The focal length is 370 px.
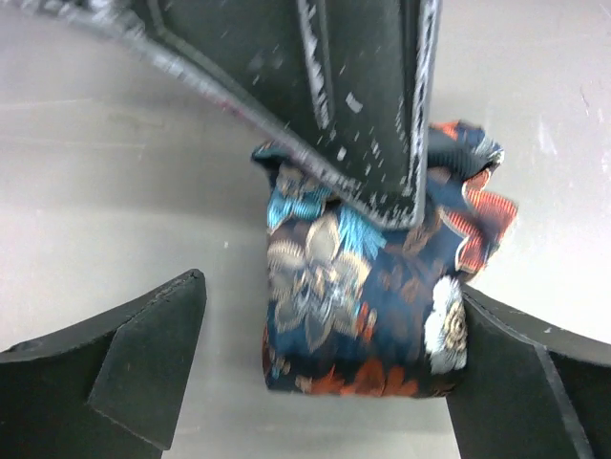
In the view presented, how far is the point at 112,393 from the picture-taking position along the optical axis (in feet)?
0.271

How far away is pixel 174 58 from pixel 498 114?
0.132m

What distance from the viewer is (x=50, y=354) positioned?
0.219 feet

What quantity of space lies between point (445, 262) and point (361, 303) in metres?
0.024

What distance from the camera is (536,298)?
149 millimetres

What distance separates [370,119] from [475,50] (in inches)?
3.95

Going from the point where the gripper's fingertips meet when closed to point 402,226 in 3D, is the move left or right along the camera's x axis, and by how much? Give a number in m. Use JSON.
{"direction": "right", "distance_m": 0.023}

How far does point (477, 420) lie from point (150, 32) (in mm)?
119

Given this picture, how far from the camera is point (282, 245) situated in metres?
0.099

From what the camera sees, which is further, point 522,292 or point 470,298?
point 522,292

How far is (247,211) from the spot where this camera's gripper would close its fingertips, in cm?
3.9

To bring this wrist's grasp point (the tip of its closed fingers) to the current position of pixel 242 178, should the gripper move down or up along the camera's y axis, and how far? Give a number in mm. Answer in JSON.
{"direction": "up", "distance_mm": 41}

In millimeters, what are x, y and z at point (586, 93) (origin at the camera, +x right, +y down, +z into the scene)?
(113, -56, 151)

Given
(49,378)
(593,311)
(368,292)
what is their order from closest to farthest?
(49,378), (368,292), (593,311)

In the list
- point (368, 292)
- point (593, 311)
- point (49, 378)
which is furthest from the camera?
point (593, 311)

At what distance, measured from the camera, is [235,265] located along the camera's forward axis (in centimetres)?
15.5

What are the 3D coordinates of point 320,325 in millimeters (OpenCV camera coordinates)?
(3, 25, 97)

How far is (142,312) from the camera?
9.9cm

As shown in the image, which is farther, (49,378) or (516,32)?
(516,32)

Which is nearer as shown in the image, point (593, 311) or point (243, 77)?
point (243, 77)

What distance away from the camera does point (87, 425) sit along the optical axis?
0.243 feet

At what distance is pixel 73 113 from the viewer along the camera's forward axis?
16.1 cm

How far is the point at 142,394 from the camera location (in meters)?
0.097

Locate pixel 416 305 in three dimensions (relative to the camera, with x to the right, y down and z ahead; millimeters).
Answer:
(27, 19, 95)

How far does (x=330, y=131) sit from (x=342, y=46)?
0.060 feet

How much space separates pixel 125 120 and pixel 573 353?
0.566 ft

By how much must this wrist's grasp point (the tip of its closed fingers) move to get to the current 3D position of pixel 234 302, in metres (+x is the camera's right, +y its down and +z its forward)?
(-0.033, 0.011, 0.006)
